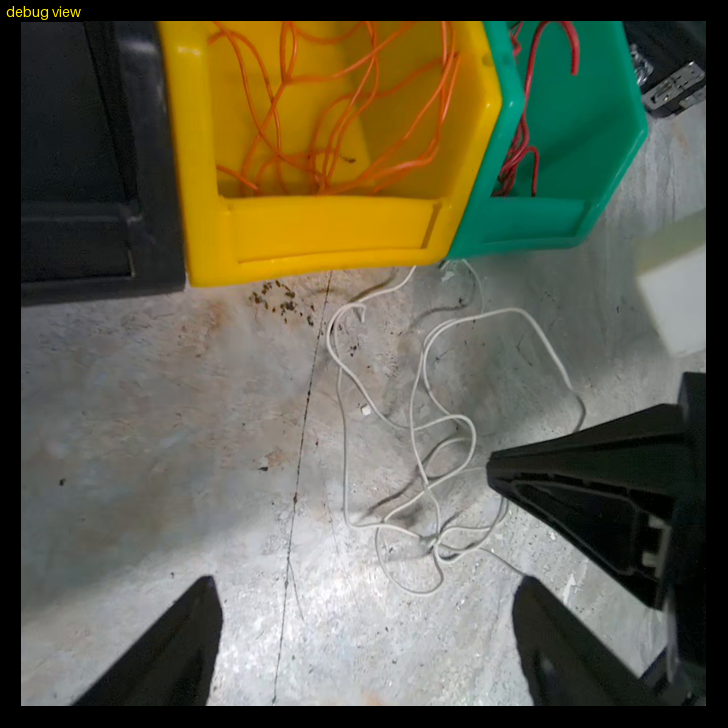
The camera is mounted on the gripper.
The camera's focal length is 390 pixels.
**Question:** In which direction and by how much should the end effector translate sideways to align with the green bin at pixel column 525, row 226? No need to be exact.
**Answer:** 9 centimeters right

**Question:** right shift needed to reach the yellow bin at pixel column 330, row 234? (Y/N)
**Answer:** N

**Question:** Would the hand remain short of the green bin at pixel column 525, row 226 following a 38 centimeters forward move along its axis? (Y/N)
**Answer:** N

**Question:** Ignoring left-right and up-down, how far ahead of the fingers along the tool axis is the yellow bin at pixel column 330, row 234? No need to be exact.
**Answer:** About 10 centimeters

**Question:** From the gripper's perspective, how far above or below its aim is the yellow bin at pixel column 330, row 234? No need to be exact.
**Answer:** 7 centimeters up

